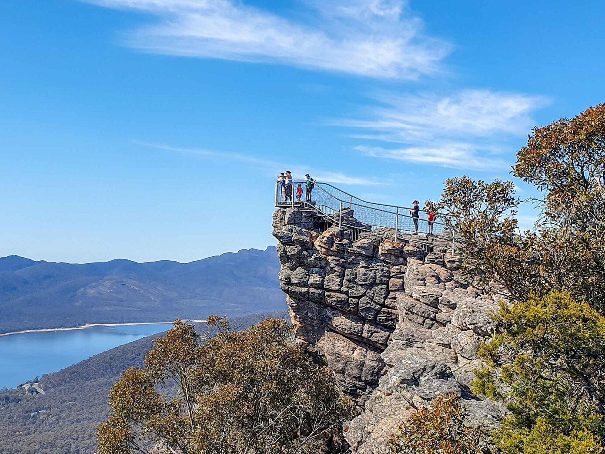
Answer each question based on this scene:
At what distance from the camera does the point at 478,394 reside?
40.2 feet

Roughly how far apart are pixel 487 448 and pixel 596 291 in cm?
503

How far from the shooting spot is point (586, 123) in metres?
16.4

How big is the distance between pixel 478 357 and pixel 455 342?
1.98 metres

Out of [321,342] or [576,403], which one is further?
[321,342]

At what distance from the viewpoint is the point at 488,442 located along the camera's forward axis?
36.8 ft

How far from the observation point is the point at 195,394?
20.0m

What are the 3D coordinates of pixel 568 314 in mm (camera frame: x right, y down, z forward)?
(5277, 1823, 10497)

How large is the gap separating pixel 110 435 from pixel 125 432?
0.57m

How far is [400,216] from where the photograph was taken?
2452 centimetres

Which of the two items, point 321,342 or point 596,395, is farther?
point 321,342

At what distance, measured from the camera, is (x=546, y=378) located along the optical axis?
1092 cm

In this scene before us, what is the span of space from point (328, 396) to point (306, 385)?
120 centimetres

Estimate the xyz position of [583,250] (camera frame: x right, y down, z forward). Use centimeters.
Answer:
(701, 69, 1344)

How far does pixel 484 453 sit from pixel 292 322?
53.1 feet

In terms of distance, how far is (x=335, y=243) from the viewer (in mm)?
24666

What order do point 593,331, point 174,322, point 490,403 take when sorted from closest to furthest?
point 593,331
point 490,403
point 174,322

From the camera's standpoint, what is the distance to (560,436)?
941 centimetres

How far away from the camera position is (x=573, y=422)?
9980 millimetres

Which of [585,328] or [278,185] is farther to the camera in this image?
[278,185]

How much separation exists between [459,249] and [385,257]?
7.83 m

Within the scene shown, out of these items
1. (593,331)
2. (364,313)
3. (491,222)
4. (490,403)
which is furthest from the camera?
(364,313)

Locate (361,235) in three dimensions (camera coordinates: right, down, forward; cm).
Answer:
(278, 56, 2507)
